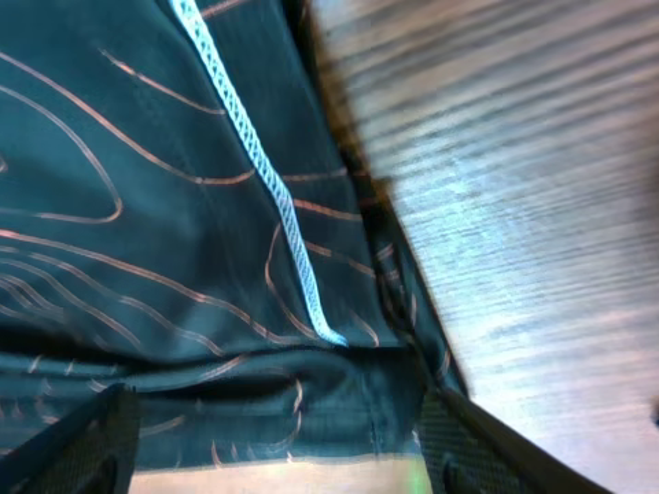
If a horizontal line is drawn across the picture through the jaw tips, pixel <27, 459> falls below it.
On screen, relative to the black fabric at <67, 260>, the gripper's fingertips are lower.
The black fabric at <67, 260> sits 9.0 cm from the gripper's fingertips.
